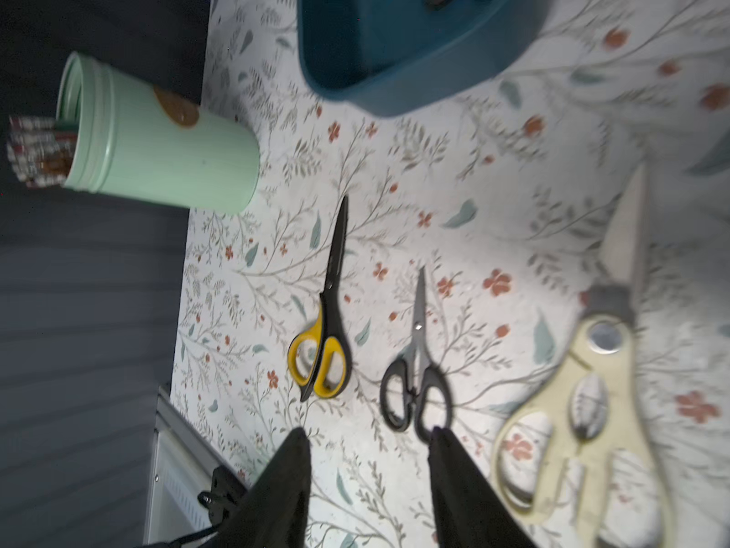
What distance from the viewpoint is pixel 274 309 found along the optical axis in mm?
341

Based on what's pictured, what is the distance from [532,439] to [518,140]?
0.569 ft

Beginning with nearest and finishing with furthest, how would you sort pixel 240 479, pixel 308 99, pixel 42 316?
pixel 308 99
pixel 240 479
pixel 42 316

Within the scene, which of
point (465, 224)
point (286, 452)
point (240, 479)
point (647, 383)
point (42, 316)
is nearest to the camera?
point (286, 452)

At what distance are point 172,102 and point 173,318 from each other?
1.146 feet

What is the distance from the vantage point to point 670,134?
149 millimetres

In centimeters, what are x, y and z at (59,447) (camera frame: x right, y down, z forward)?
(-43.2, 22.9, 45.0)

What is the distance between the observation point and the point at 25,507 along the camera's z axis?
0.435m

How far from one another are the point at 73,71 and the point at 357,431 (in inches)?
15.41

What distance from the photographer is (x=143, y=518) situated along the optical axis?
550 mm

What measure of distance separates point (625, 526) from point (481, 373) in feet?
0.313

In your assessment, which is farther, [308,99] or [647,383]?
[308,99]

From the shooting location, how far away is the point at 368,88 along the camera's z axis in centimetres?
18.5

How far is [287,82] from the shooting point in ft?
1.101

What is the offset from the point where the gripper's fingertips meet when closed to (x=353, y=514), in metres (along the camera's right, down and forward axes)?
(-0.013, 0.143, 0.171)

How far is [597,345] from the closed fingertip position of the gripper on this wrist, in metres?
0.134

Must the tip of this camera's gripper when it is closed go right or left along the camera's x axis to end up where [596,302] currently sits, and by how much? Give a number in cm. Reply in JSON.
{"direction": "right", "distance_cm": 12.4}

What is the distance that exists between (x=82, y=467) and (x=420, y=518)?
532 mm

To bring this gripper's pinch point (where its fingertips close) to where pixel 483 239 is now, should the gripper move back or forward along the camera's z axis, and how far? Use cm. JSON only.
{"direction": "forward", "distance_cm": 10.9}

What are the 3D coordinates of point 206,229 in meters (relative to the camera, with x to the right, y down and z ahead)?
(-0.223, -0.058, 0.437)

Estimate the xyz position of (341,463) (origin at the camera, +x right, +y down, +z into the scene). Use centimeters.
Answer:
(-2.0, 15.7, 27.7)

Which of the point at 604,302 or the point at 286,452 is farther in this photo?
the point at 604,302

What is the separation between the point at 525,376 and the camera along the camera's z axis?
0.188 m

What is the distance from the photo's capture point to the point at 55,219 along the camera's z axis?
1.326ft

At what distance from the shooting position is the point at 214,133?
322 millimetres

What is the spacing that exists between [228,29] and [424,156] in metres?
0.367
